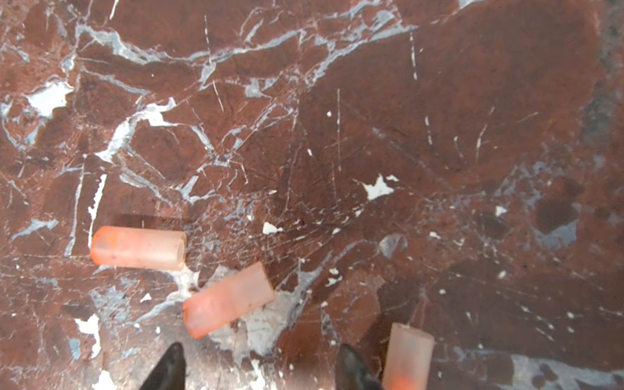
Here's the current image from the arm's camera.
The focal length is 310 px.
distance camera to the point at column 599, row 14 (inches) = 6.4
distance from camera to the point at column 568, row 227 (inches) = 6.1
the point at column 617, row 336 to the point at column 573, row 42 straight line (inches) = 4.6
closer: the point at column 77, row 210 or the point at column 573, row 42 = point at column 77, row 210
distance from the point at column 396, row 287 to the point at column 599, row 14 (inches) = 5.8
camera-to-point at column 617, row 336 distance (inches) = 6.1
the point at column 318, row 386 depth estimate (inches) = 5.3
